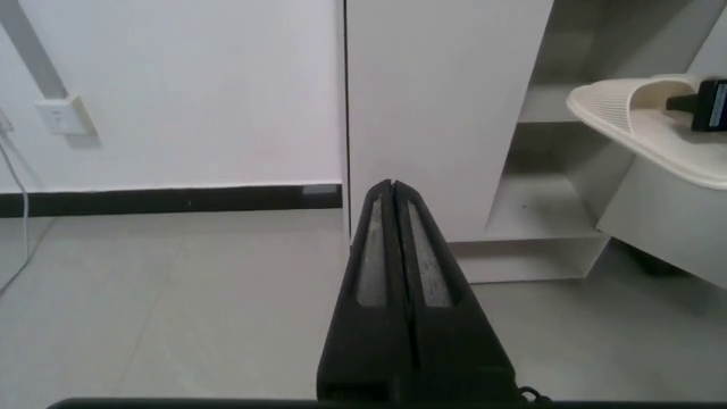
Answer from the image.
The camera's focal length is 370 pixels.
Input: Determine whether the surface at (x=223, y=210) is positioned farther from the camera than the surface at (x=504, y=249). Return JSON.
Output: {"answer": true}
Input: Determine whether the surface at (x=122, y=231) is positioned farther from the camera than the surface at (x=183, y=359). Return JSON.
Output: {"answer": true}
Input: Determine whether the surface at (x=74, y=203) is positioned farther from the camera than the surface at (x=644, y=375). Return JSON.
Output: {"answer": true}
